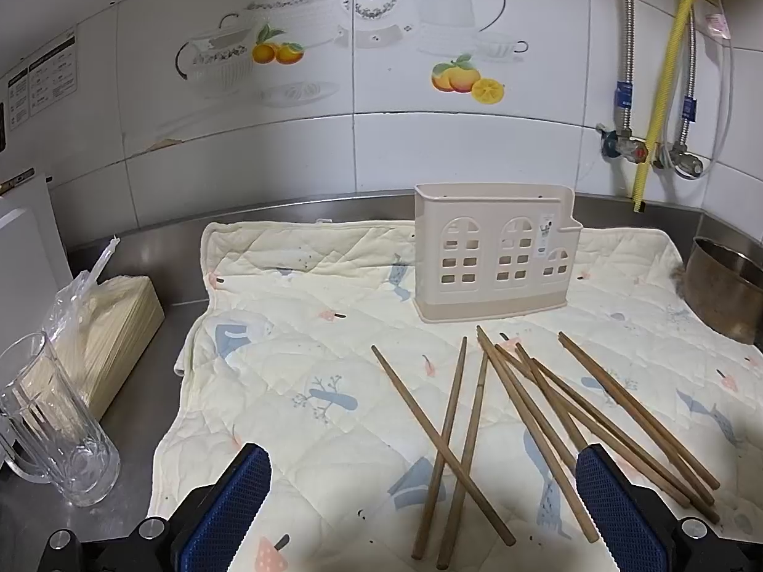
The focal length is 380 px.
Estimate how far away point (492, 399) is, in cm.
32.7
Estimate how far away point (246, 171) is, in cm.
42.3
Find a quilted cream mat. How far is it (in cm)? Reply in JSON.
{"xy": [309, 374], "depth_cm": 34.7}
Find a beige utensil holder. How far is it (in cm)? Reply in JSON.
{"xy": [494, 254], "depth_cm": 38.7}
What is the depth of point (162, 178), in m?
0.39
